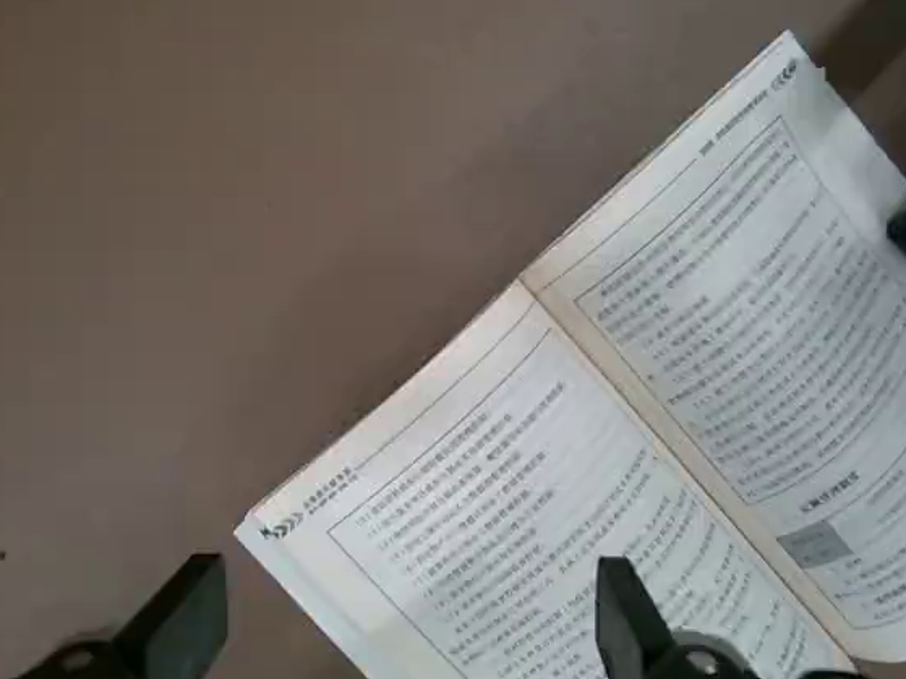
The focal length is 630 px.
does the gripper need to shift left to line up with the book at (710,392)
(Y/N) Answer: N
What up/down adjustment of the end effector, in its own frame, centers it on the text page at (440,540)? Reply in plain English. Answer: Move 0.03 meters down.
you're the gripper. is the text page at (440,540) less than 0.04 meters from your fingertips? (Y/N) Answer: N
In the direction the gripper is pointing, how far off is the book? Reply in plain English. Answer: Approximately 0.11 meters.
